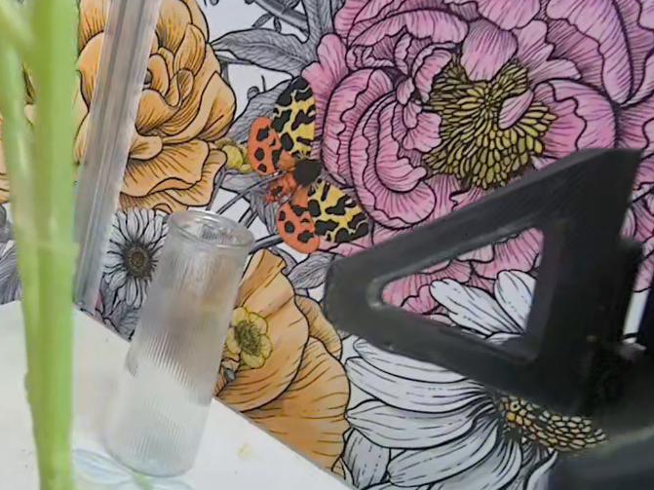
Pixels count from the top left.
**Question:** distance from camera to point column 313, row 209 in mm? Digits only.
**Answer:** 709

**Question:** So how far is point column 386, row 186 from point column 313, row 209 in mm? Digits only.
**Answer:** 71

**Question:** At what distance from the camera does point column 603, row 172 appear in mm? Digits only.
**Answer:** 204

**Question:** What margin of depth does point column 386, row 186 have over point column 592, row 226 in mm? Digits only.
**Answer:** 474

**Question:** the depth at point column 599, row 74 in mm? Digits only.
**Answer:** 614

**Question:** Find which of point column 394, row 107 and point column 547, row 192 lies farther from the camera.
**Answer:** point column 394, row 107

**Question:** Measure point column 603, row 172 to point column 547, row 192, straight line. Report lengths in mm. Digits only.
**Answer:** 13

